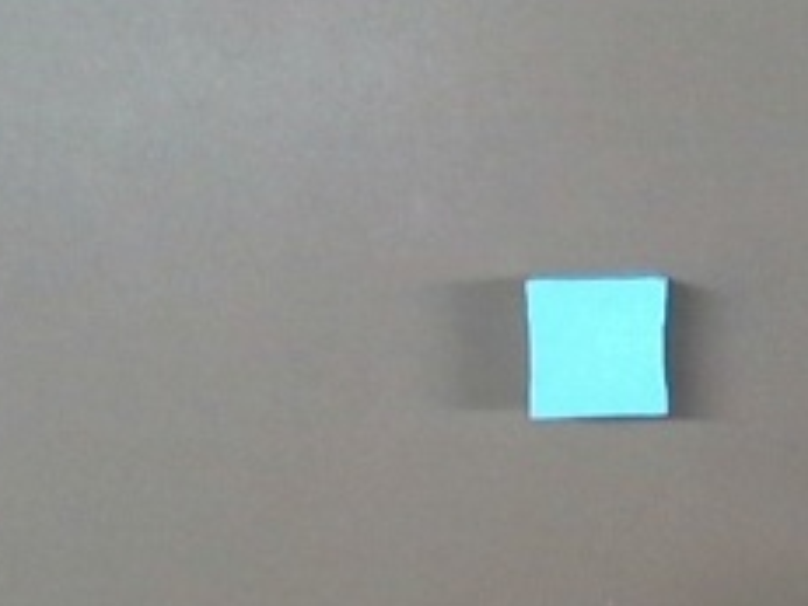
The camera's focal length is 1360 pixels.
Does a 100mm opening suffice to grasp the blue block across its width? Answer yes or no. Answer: yes
